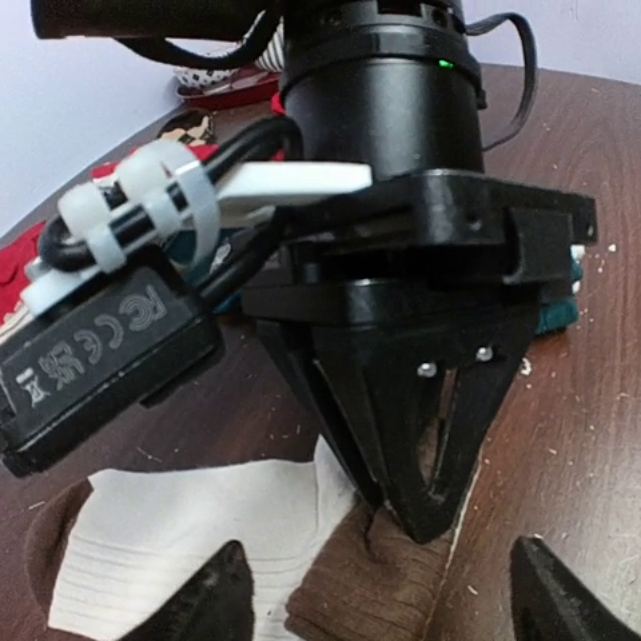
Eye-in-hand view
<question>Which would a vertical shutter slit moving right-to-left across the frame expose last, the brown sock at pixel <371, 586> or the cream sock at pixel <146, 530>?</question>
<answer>the cream sock</answer>
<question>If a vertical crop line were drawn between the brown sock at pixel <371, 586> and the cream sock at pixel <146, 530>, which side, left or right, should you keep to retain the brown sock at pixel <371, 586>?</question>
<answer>right</answer>
